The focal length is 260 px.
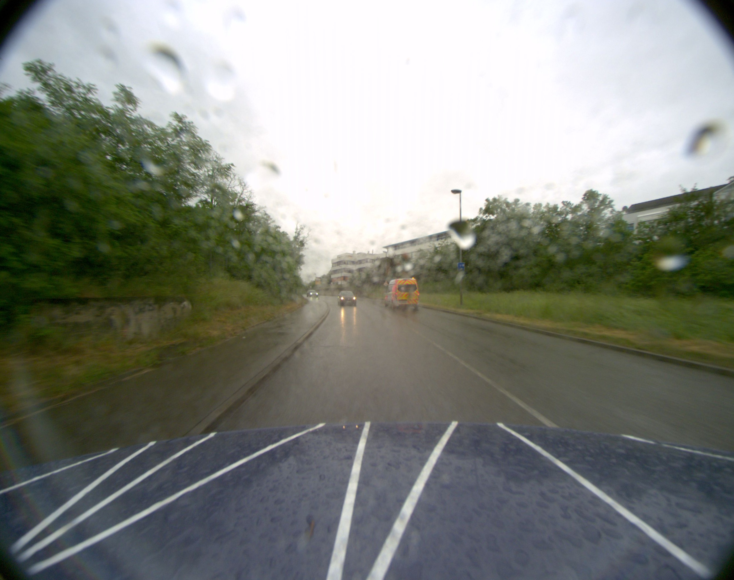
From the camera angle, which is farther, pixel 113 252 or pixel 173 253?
pixel 173 253

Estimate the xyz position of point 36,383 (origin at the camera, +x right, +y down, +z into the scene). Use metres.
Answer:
(-4.75, 1.29, 3.68)

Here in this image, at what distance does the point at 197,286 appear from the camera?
947 cm

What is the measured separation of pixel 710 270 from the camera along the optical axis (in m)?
13.6

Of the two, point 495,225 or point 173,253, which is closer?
point 173,253

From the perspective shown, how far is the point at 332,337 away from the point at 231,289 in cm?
673

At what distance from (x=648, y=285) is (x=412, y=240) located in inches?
2321

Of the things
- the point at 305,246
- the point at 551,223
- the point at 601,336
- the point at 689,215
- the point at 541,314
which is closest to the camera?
the point at 601,336

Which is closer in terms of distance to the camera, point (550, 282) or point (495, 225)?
point (550, 282)

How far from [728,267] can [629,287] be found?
3.80 metres

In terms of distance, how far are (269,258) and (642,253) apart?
2760cm

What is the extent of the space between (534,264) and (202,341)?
2473cm

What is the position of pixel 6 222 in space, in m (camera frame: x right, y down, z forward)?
(-5.99, -1.16, 4.27)

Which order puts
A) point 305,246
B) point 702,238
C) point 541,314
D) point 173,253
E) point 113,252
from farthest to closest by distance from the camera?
point 305,246
point 702,238
point 541,314
point 173,253
point 113,252

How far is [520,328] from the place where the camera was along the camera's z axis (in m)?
9.13

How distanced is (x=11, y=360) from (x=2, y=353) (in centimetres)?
16

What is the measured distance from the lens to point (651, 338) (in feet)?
20.7

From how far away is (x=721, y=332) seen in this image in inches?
215

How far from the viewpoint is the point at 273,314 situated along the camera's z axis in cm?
1363

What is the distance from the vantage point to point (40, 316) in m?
4.29

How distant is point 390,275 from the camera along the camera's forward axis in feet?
173

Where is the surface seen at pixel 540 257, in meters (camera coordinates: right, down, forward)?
(16.19, -3.32, 24.25)

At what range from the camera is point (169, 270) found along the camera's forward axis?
805cm
